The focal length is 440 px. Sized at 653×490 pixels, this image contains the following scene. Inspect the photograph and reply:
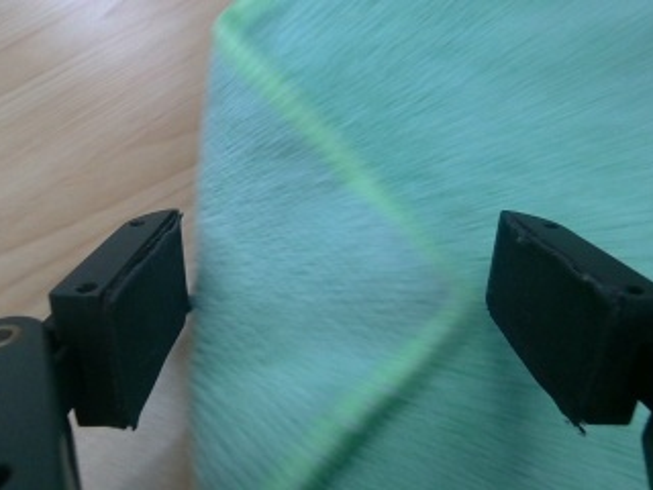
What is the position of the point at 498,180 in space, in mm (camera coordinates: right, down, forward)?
(47, -18, 124)

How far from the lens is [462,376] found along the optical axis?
0.10 meters

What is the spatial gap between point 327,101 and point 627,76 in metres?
0.09

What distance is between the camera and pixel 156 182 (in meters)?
0.12

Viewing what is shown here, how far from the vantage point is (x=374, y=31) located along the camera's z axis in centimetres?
14.6

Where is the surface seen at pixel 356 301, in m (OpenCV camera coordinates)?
(0.007, 0.014, 0.111)

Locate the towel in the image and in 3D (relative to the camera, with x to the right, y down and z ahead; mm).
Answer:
(511,123), at (54, -36, 131)

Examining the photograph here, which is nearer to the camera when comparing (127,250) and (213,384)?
(127,250)

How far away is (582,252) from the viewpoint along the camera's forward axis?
3.07 inches

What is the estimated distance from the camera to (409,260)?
0.12 meters

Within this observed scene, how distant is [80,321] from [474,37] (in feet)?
0.46

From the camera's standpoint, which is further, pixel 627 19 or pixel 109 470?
pixel 627 19

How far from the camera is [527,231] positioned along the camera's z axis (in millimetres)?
86

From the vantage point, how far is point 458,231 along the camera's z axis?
0.12 meters

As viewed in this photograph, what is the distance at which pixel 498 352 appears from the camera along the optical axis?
0.11 meters

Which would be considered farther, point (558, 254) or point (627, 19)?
point (627, 19)

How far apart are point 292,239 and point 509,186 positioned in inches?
2.40

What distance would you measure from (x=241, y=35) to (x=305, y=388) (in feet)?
0.37
